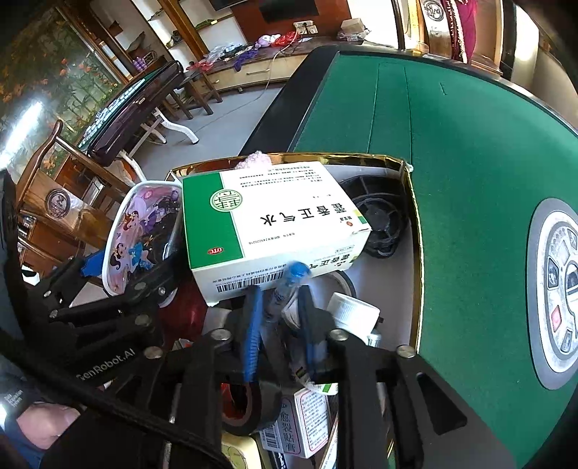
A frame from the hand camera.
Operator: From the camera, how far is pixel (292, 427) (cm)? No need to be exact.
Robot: ~9 cm
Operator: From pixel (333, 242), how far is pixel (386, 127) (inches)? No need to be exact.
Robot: ~7 in
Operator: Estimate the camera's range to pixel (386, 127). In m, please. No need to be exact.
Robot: ~0.21 m
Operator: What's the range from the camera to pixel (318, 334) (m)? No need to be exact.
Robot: ~0.08 m
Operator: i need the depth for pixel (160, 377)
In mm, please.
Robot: ~53 mm
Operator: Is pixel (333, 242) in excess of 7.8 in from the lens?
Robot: no
